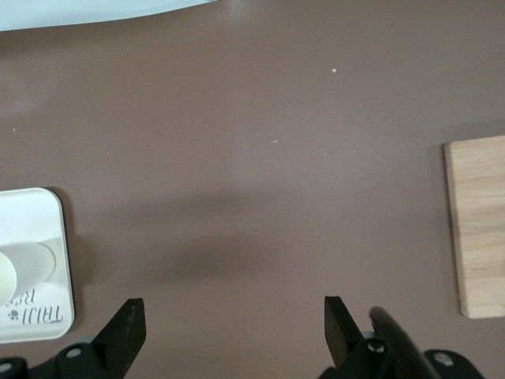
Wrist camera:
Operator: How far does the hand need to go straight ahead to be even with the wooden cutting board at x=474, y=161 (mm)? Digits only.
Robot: 244
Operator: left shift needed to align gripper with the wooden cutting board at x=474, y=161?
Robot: Nope
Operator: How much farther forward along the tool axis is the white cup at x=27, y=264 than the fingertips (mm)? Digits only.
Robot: 224
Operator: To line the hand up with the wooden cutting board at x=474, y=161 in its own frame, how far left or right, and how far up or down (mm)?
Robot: right by 305, then up by 70
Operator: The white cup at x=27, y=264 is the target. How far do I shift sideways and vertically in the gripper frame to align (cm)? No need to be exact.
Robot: left by 28, then down by 6
